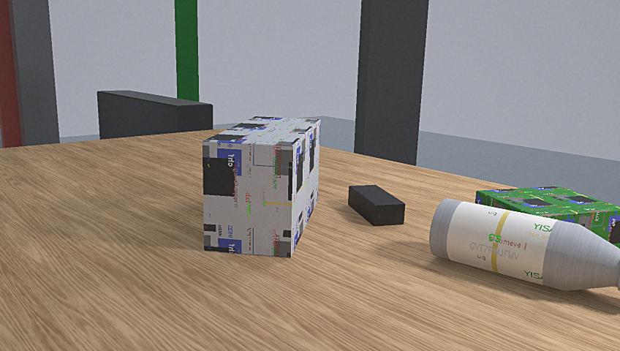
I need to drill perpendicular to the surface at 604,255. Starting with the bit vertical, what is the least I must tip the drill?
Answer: approximately 52°
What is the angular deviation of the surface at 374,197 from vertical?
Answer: approximately 90°
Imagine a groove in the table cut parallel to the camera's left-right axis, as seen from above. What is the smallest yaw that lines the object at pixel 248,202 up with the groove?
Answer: approximately 82°
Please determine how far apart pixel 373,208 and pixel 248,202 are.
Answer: approximately 14.5 centimeters
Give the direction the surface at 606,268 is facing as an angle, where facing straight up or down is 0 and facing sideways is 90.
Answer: approximately 80°
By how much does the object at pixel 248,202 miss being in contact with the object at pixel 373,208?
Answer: approximately 3.5 centimeters
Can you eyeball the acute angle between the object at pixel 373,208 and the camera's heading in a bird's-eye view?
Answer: approximately 16°
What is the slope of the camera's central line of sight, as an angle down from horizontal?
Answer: approximately 13°
